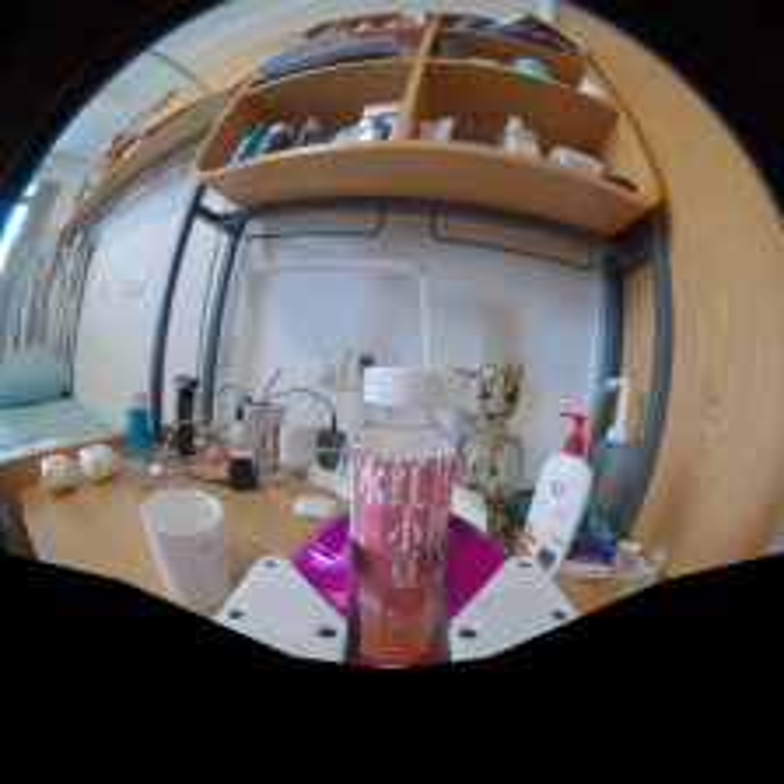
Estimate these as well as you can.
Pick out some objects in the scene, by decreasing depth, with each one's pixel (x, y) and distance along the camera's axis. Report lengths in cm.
1. white power strip: [316, 474]; 49.5 cm
2. black power adapter: [330, 442]; 49.4 cm
3. robot figurine: [491, 453]; 42.8 cm
4. clear blue pump bottle: [610, 460]; 42.2 cm
5. black power adapter: [243, 474]; 41.1 cm
6. white pump bottle: [561, 491]; 32.0 cm
7. blue small box: [593, 551]; 29.5 cm
8. white cup: [183, 530]; 20.7 cm

